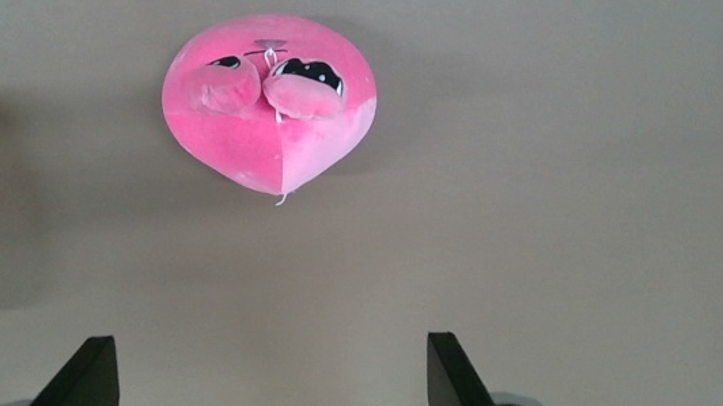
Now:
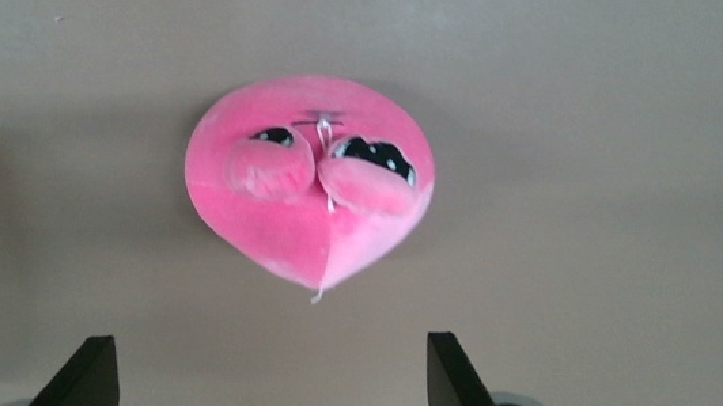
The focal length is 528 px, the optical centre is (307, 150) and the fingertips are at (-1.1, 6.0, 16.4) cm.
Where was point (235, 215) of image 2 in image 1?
[204, 135]
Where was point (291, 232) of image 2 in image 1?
[250, 144]
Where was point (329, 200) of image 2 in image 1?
[277, 113]
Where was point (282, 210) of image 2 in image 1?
[241, 125]
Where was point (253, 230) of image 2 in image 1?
[220, 146]
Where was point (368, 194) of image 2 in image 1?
[301, 101]
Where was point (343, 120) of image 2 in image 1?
[287, 47]
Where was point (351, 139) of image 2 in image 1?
[289, 60]
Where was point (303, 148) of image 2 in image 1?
[249, 70]
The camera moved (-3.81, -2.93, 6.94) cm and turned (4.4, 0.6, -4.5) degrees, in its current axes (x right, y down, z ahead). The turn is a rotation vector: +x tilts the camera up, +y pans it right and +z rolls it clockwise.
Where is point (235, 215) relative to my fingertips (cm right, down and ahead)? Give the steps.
Match in image 1: (204, 135)
Lens distortion: small
With the camera's turn undone = (204, 135) rotated by (-4.4, -0.6, 4.5) degrees = (198, 167)
Shift in y = 167 − 215 = -48 px
Pixels from centre = 167 − 150 = 17 px
Depth = (focal length × move down − pixels from centre × move ahead) / shift = (528 × (-2.93) − 17 × 6.94) / (-48) = (-1547.04 − 117.98) / (-48) = -1665.02 / (-48) = 34.7 cm
Right of the camera = (x − centre x) × depth / focal length = (235 − 307) × 34.7 / 528 = -4.7 cm
Down from the camera = (y − centre y) × depth / focal length = (215 − 150) × 34.7 / 528 = 4.3 cm
Offset = (right, down, depth) − fingertips = (-4.7, 4.3, 34.7) − (-1.1, 6.0, 16.4) = (-3.6, -1.7, 18.3) cm
Would the fingertips close on that exact spot? no
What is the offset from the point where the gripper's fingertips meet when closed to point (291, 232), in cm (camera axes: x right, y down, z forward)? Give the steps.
Match in image 1: (250, 144)
Lens distortion: small
With the camera's turn undone = (250, 144) rotated by (-4.4, -0.6, 4.5) degrees = (243, 180)
Shift in y = 180 − 232 = -52 px
Pixels from centre = 180 − 150 = 30 px
Depth = (focal length × move down − pixels from centre × move ahead) / shift = (528 × (-2.93) − 30 × 6.94) / (-52) = (-1547.04 − 208.2) / (-52) = -1755.24 / (-52) = 33.8 cm
Right of the camera = (x − centre x) × depth / focal length = (291 − 307) × 33.8 / 528 = -1.0 cm
Down from the camera = (y − centre y) × depth / focal length = (232 − 150) × 33.8 / 528 = 5.2 cm
Offset = (right, down, depth) − fingertips = (-1.0, 5.2, 33.8) − (-1.1, 6.0, 16.4) = (0.1, -0.8, 17.4) cm
Would the fingertips close on that exact spot? no
